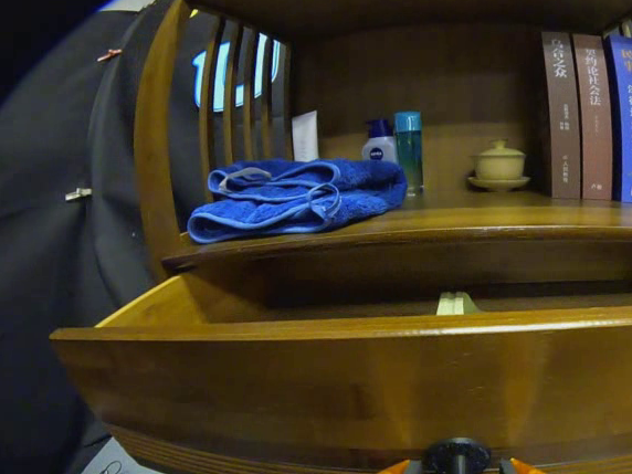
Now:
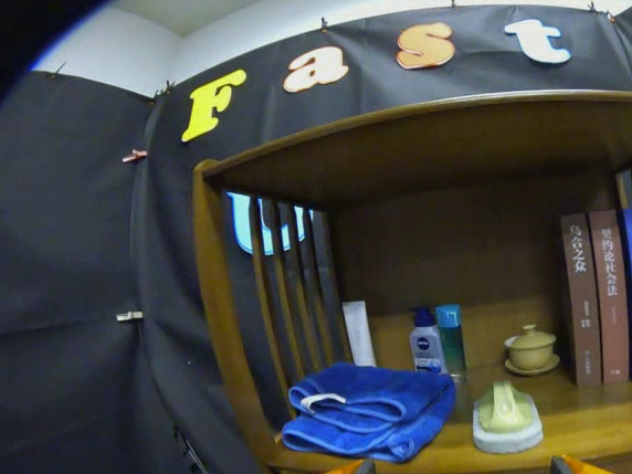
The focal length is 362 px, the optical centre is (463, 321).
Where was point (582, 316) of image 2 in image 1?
[561, 119]
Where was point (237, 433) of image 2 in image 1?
hidden
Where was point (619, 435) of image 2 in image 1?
[608, 220]
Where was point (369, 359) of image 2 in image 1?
hidden
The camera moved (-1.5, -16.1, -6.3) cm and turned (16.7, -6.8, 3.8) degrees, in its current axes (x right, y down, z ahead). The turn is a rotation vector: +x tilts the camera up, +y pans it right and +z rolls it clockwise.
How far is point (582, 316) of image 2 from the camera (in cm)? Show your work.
In image 1: (561, 119)
Lens distortion: too large to triangulate
Depth by eye ≈ 46.8 cm
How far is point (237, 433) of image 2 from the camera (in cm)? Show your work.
In image 1: hidden, so can't triangulate
Depth by eye ≈ 106.8 cm
